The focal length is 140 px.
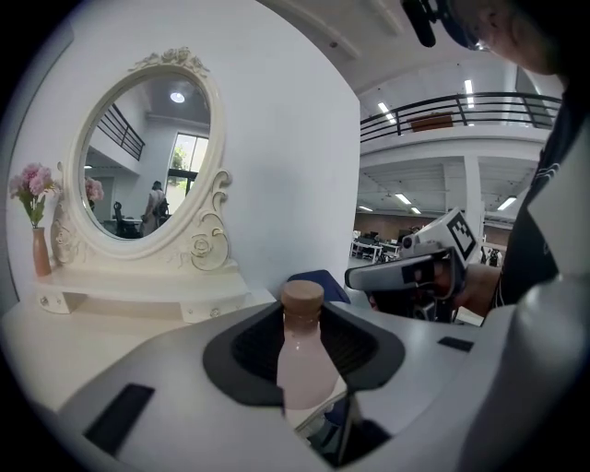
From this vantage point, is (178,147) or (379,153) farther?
(379,153)

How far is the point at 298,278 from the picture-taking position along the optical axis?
0.61 m

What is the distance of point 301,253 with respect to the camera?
2.102ft

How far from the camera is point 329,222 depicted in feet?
2.37

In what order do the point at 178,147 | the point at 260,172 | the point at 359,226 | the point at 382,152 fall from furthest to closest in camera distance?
the point at 359,226, the point at 382,152, the point at 260,172, the point at 178,147

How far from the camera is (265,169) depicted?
1.581 ft

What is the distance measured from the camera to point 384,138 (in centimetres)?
220.0

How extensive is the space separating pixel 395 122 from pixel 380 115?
39.2 cm

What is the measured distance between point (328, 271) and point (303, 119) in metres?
0.80

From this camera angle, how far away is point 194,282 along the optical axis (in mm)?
334

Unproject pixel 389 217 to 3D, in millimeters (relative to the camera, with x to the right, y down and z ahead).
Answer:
(4062, -802, 5440)

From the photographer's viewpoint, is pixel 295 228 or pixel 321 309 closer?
pixel 321 309

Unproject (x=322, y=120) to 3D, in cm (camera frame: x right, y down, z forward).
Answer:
(13.0, -59.4, 59.2)

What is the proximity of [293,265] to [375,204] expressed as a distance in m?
5.54

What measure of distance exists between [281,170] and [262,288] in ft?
1.59

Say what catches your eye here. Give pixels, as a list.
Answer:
- small container (301,361)

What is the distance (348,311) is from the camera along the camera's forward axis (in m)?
0.09

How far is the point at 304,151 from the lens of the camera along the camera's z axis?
1.856 ft
